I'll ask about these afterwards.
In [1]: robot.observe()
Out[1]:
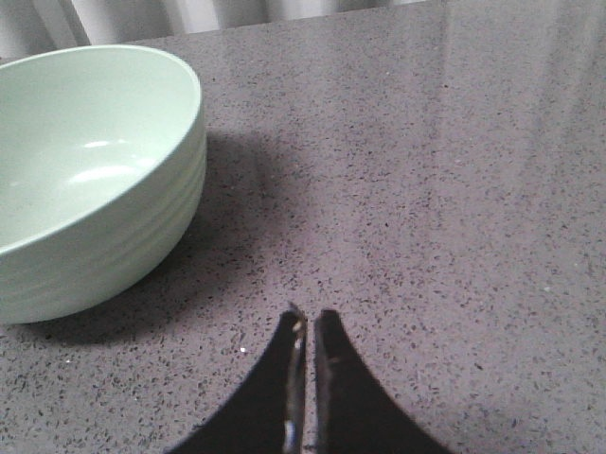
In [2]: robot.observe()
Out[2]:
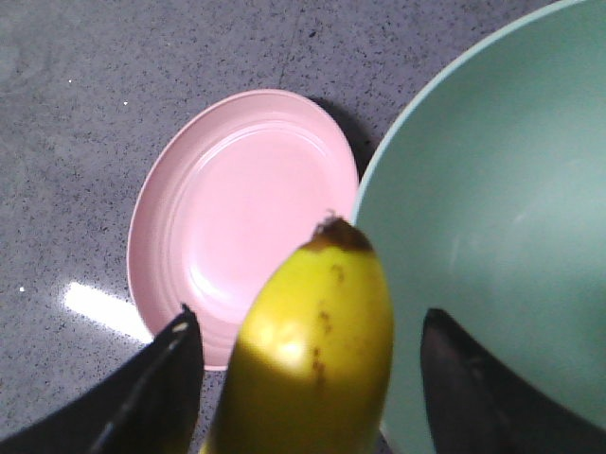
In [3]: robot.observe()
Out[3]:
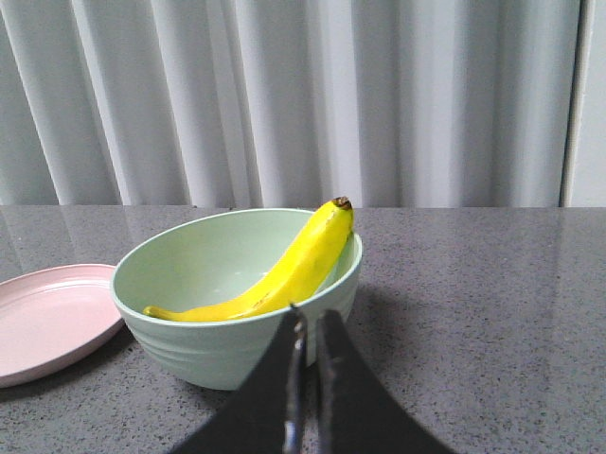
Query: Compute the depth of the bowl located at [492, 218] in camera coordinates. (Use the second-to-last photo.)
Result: I'd say 23.0 cm.
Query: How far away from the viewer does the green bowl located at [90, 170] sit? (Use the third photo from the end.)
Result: Around 34.0 cm.
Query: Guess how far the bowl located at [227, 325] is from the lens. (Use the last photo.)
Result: 27.9 cm or so.
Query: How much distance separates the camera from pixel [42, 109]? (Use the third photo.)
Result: It's about 78.7 cm away.
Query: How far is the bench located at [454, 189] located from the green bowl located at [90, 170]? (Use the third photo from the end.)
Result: Looks like 25.8 cm.
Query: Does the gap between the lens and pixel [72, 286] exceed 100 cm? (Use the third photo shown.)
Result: no
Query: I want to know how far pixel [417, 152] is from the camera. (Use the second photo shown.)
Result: Its depth is about 20.7 cm.
